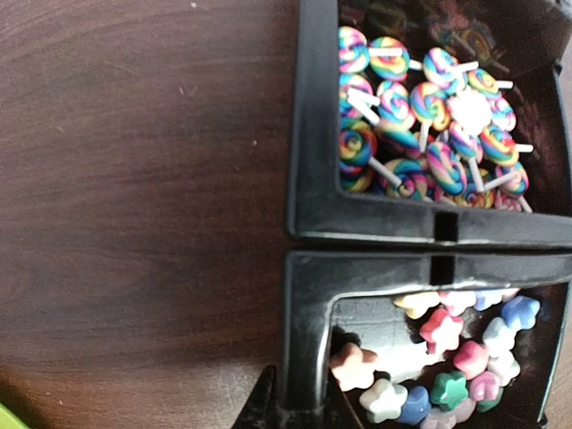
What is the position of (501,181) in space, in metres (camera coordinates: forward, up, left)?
(0.130, 0.022, -0.108)

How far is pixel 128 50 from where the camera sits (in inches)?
4.86

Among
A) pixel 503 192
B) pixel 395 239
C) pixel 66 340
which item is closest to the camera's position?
pixel 395 239

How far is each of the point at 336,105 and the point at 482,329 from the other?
154mm

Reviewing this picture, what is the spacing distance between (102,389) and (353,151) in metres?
0.170

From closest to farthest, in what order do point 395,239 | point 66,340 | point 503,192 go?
point 395,239, point 66,340, point 503,192

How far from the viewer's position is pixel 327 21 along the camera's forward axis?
2.56 inches

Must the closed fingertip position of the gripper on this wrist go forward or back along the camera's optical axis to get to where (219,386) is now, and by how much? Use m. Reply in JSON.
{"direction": "forward", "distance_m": 0.035}

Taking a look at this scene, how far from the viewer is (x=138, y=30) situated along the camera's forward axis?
124 millimetres

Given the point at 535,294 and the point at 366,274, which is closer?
the point at 366,274

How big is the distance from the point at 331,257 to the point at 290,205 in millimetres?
14

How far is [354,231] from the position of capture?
60 mm

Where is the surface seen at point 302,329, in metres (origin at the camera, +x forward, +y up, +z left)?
(0.061, -0.022, -0.002)

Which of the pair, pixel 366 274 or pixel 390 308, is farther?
pixel 390 308

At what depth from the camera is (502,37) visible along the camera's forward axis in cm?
11.9

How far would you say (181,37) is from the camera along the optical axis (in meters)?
0.128

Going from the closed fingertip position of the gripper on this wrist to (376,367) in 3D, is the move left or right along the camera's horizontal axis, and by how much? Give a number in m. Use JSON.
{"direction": "right", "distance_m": 0.040}

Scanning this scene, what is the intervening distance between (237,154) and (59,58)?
0.407 ft

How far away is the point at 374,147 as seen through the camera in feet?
0.408

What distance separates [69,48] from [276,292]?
0.579 ft

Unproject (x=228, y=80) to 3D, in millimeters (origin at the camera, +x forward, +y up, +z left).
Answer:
(132, 69, 31)

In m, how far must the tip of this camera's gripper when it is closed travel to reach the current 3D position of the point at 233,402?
0.059

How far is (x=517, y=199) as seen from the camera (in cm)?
13.9

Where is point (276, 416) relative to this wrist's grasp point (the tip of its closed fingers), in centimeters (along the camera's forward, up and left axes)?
(-3.0, 0.6, 0.5)

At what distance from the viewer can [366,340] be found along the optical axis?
0.135m

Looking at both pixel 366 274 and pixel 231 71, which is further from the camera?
pixel 231 71

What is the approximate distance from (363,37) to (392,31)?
0.020 metres
